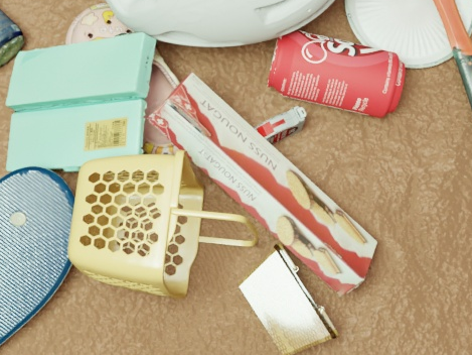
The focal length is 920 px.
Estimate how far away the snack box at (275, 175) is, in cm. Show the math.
Edge pixels: (171, 95), (365, 277)
Physical size across the view ≈ 27.6 cm
Size in the image = √((365 - 171)² + (277 - 95)²) = 266 px
Distance from the camera = focal length · physical size / size in the image = 920 · 27.6 / 266 = 95.5 cm
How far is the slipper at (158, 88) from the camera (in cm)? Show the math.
Edge pixels: (77, 15), (175, 149)
Physical size across the view ≈ 17.9 cm
Size in the image = √((175 - 77)² + (149 - 15)²) = 166 px
Distance from the camera = focal length · physical size / size in the image = 920 · 17.9 / 166 = 99.2 cm
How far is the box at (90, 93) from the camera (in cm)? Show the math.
Edge pixels: (6, 95), (147, 95)
Physical size across the view ≈ 14.6 cm
Size in the image = 147 - 6 = 141 px
Distance from the camera = focal length · physical size / size in the image = 920 · 14.6 / 141 = 95.3 cm
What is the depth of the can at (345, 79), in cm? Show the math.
Edge pixels: (272, 58), (403, 89)
Physical size across the view ≈ 14.9 cm
Size in the image = √((403 - 272)² + (89 - 58)²) = 135 px
Distance from the camera = focal length · physical size / size in the image = 920 · 14.9 / 135 = 101.5 cm
